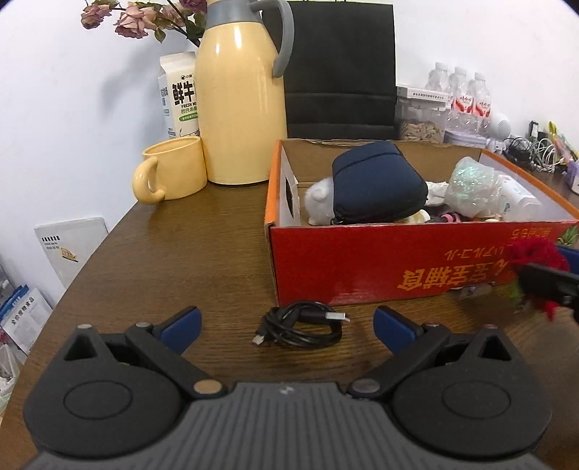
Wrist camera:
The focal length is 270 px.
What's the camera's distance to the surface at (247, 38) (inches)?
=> 11.6 in
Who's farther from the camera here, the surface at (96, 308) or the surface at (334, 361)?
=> the surface at (96, 308)
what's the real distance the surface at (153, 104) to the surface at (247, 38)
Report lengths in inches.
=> 14.9 in
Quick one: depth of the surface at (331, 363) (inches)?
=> 6.1 in
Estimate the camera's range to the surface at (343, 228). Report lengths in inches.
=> 5.9 in
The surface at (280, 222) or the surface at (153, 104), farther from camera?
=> the surface at (153, 104)
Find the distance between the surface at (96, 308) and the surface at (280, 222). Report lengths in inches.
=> 7.4 in
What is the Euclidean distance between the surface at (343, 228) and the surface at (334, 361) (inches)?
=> 3.3 in
